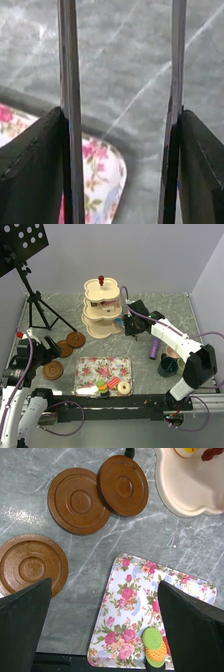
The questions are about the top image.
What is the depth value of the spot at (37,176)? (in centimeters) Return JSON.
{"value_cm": 9.2}
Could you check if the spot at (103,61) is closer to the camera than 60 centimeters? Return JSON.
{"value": true}
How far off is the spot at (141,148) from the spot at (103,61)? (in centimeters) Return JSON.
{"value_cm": 6.9}
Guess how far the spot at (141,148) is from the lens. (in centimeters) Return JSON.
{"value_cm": 31.2}
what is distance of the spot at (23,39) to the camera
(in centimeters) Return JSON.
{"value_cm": 29.6}
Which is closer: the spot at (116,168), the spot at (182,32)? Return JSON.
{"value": "spot at (182,32)"}
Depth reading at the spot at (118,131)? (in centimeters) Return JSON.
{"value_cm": 31.0}
